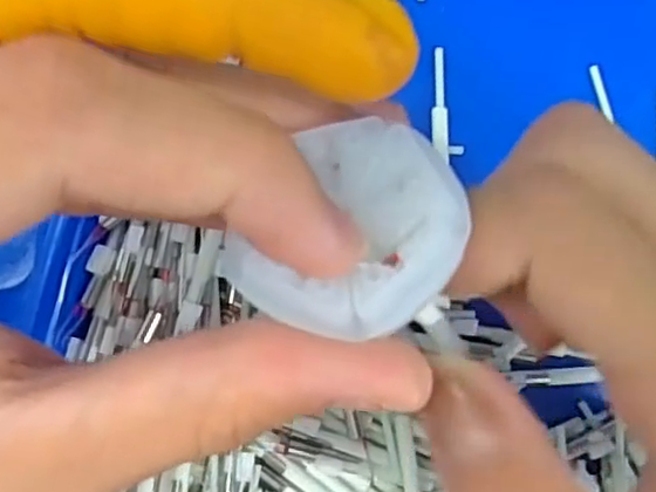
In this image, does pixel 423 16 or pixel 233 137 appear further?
pixel 423 16

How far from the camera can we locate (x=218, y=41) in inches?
3.76

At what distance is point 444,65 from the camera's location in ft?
0.770

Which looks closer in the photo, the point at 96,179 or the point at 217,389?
the point at 96,179

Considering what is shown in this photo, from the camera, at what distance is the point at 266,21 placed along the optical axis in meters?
0.095

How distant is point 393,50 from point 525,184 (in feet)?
0.120

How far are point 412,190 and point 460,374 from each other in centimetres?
3.0

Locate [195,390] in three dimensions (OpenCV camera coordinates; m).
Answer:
(-0.019, 0.021, 0.107)

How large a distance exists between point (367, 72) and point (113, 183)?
0.119 ft

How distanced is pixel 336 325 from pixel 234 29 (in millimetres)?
44

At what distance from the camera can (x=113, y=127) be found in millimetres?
85

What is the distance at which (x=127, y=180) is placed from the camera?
8.7 cm

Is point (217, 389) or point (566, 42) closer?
point (217, 389)

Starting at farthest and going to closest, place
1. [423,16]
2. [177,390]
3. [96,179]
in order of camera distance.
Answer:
[423,16] → [177,390] → [96,179]

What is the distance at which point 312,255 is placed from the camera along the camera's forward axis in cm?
10.2

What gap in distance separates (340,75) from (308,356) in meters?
0.040

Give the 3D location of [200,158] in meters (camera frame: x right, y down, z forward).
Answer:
(-0.015, -0.010, 0.090)

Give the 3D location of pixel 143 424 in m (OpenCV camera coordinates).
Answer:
(-0.026, 0.026, 0.108)

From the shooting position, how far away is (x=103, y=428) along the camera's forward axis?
0.108 m

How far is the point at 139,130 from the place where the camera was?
0.284ft

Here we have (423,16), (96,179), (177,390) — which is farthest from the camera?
(423,16)

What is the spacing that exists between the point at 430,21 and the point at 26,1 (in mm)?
165

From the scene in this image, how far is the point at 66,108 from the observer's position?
0.083 meters
